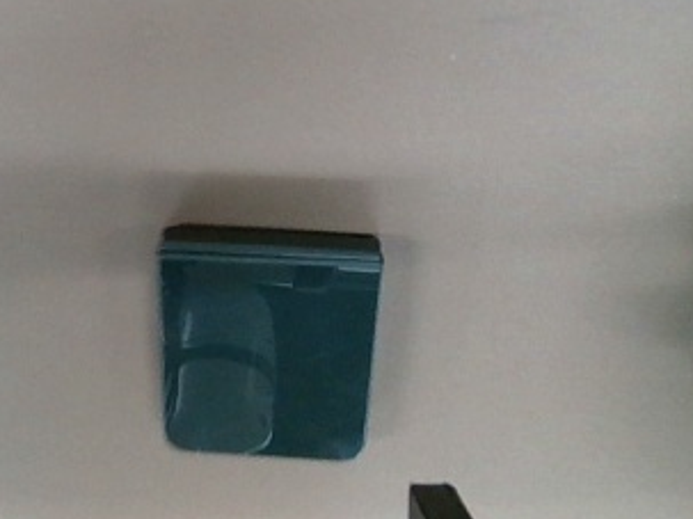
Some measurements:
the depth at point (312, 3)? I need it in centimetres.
I'd estimate 25.0 cm.

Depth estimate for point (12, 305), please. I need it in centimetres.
29.9 cm or so.

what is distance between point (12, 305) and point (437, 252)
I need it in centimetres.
Around 14.6 cm.

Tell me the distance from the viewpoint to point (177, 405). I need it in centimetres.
It's 30.4 cm away.

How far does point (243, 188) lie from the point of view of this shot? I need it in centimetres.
Roughly 28.0 cm.

